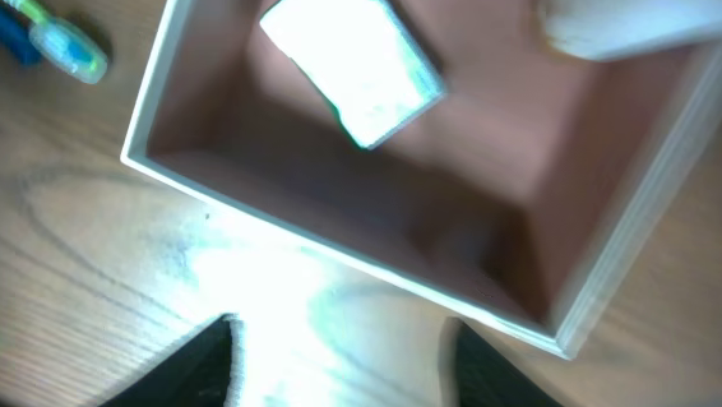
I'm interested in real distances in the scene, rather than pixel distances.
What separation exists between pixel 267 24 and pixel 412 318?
0.19 metres

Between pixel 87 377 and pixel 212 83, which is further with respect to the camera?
pixel 87 377

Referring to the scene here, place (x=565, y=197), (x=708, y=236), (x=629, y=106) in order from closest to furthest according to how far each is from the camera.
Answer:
(x=629, y=106), (x=565, y=197), (x=708, y=236)

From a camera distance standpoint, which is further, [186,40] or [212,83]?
[212,83]

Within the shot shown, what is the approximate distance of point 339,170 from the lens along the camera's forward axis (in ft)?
0.81

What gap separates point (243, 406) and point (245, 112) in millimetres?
196

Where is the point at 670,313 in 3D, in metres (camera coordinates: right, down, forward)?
(0.189, 0.067, 0.263)

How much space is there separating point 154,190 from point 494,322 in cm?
20.7

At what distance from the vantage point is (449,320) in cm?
26.5

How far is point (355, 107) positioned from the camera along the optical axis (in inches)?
8.40

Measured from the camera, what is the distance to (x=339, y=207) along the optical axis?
251 millimetres

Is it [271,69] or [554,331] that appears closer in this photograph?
[554,331]

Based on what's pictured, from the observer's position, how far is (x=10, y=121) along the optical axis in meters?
0.24

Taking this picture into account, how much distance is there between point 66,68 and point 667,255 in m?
0.36

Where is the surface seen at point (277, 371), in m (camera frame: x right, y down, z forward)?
(-0.056, 0.112, 0.273)

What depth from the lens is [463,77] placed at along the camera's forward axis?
0.24 metres

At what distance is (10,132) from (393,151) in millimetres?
238

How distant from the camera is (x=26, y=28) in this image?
232mm

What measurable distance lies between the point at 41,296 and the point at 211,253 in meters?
0.12

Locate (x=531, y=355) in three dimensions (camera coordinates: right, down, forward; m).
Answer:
(0.108, 0.096, 0.269)

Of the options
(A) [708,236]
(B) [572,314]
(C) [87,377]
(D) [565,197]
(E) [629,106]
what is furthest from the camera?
(C) [87,377]

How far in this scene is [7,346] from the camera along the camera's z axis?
0.890ft

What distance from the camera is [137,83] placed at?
9.37 inches
